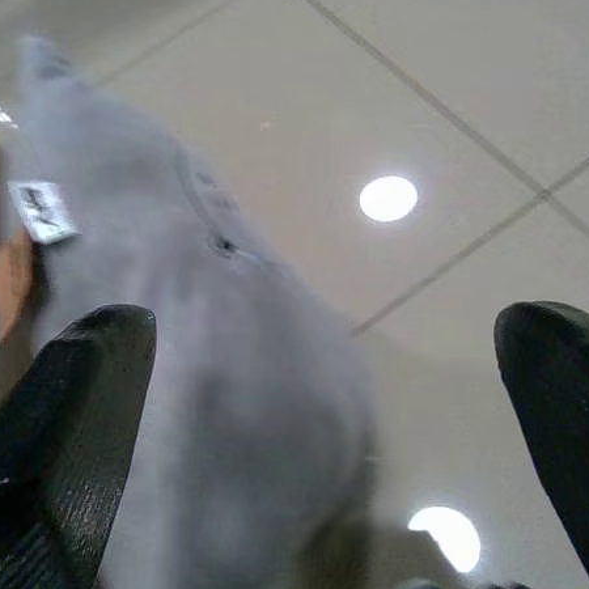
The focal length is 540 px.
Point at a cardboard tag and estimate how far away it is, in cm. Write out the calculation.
Pixel: (29, 195)
Endpoints: (21, 217), (61, 200)
Span in pixels = sqrt((61 - 21)**2 + (217 - 200)**2) = 43 px
Real span ~ 1.6 cm
Depth = focal length * real span / span in pixels = 540 * 1.6 / 43 = 20.1 cm
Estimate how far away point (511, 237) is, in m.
0.55
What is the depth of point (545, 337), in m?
0.09
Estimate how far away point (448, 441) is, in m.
0.49
